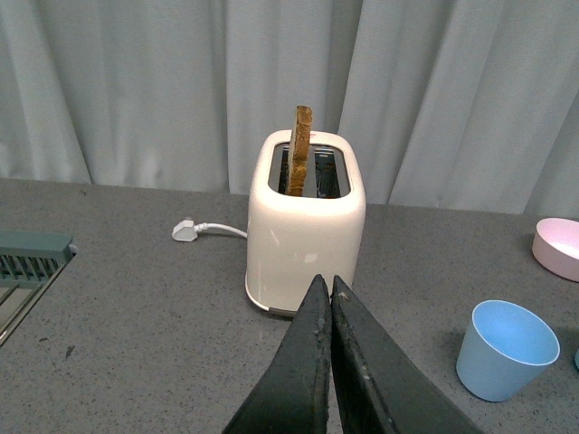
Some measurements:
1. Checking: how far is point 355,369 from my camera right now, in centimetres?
I'd estimate 7.0 cm.
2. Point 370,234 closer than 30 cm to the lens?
no
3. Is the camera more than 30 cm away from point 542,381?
yes
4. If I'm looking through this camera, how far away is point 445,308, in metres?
Looks like 0.479 m.
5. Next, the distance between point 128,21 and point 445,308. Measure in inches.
About 24.5 in apart.
